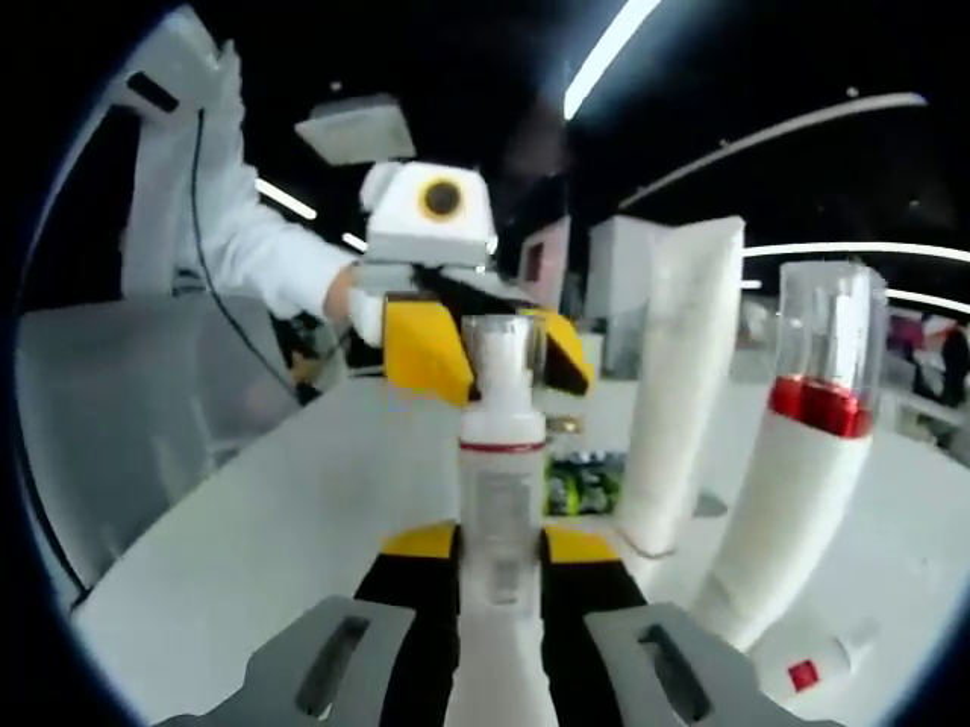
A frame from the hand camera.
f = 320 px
Please work out how wide the white bottle @ x=503, y=427 is. In millimeters, please.

25

How far is the white bottle @ x=503, y=427 from the tall white tube @ x=691, y=279? In millimeters, please.

100

Which one's nearer, the white bottle @ x=503, y=427 or the tall white tube @ x=691, y=279?

white bottle

